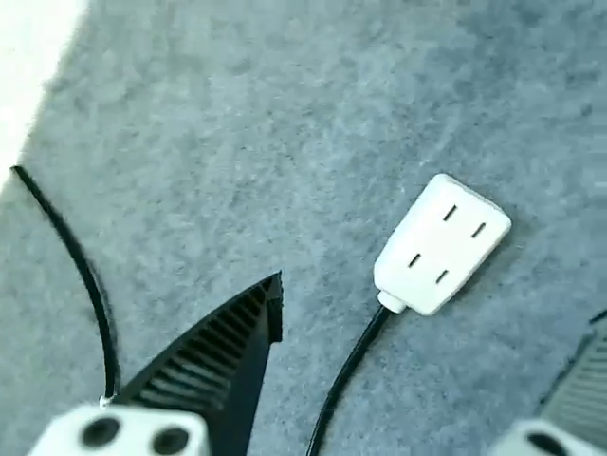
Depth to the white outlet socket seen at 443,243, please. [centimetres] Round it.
It's 15 centimetres away.
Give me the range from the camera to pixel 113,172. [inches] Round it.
Close to 8 inches.
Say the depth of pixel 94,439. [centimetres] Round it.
Pixel 94,439 sits about 7 centimetres away.
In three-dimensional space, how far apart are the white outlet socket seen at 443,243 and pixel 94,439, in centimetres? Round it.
Somewhere around 12 centimetres.
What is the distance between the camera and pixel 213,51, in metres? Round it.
Its depth is about 0.17 metres.
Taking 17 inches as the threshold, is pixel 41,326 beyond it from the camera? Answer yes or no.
no
